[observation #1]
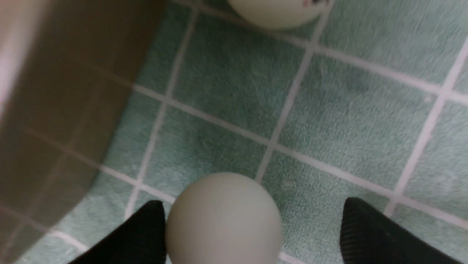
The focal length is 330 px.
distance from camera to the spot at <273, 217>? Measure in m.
0.107 m.
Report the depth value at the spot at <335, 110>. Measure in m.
0.122 m.
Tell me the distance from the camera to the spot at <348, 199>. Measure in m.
0.112 m.
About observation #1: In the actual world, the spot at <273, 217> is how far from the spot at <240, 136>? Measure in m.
0.037 m.
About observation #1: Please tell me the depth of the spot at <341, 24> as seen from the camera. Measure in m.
0.119 m.
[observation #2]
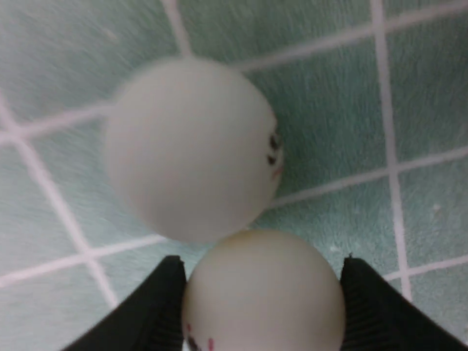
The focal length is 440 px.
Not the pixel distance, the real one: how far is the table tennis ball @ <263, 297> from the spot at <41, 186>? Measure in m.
0.071 m.
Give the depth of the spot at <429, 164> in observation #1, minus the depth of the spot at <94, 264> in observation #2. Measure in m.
-0.020 m.
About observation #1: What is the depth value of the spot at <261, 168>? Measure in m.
0.131 m.
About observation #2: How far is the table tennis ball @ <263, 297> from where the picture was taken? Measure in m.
0.090 m.
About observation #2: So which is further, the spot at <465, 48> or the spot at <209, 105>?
The spot at <465, 48>.
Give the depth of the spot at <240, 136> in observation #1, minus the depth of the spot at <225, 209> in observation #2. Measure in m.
0.043 m.
